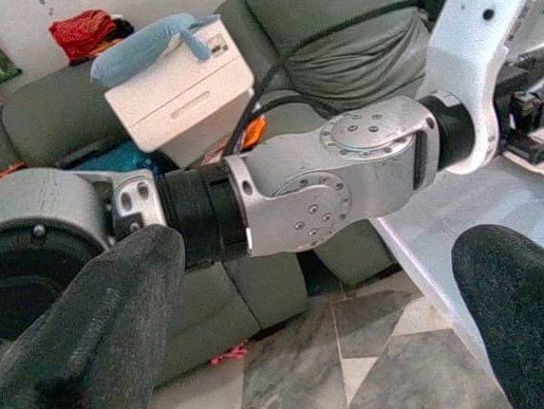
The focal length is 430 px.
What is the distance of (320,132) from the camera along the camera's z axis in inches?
9.65

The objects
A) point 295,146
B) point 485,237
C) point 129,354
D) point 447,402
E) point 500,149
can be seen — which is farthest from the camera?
point 447,402

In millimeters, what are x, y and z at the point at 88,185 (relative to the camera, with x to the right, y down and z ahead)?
(-95, -10, 225)

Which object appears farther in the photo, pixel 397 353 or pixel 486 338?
pixel 397 353

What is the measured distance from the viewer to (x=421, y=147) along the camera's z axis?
0.24m

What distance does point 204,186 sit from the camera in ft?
0.75

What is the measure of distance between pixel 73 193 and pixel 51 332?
0.543 feet

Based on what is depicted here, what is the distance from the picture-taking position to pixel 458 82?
0.26m

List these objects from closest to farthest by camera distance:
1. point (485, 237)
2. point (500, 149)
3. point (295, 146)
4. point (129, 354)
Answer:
1. point (129, 354)
2. point (485, 237)
3. point (295, 146)
4. point (500, 149)

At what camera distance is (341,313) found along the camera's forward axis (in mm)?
1068

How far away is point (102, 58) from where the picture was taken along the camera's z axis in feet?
3.35

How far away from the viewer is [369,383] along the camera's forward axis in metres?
0.93

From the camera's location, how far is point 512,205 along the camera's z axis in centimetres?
28.1

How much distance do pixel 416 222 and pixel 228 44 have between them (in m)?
0.84

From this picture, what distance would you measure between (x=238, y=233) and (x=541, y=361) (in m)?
0.17

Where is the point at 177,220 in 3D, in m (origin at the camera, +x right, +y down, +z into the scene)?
(-0.048, 0.008, 0.219)

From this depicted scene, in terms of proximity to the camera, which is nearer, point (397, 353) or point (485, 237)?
point (485, 237)

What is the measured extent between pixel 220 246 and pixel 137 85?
35.62 inches

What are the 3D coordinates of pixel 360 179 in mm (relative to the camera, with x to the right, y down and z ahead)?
(48, -13, 230)

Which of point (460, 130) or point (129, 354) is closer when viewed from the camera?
point (129, 354)

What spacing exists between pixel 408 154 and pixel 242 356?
98.9cm

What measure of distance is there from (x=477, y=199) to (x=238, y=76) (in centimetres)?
83.2

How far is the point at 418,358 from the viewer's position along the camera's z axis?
92.6 cm
